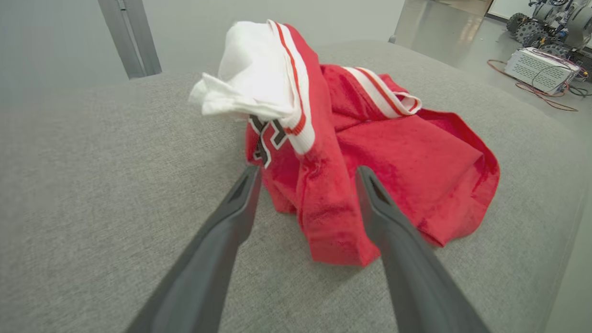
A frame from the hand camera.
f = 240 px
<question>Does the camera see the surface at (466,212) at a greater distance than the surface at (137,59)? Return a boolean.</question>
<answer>False</answer>
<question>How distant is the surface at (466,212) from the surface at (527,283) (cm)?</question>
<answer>7.3 cm</answer>
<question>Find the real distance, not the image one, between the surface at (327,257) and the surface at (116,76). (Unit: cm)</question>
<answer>63.4 cm</answer>
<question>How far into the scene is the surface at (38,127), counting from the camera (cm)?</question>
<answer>21.0 cm</answer>
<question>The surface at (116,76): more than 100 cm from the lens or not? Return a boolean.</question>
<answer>False</answer>
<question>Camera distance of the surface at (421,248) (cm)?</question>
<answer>6.7 cm</answer>
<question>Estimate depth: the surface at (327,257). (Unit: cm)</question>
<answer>12.4 cm</answer>
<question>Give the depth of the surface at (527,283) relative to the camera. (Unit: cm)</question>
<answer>17.1 cm</answer>
